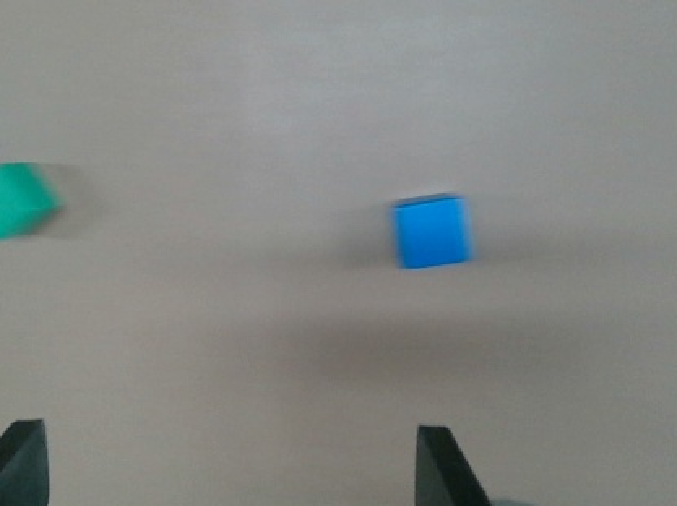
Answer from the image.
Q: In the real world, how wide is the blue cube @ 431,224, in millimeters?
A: 52 mm
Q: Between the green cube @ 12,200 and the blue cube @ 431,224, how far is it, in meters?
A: 0.344 m
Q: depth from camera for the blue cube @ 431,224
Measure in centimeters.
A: 47.1 cm
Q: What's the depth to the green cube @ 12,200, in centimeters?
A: 52.8 cm
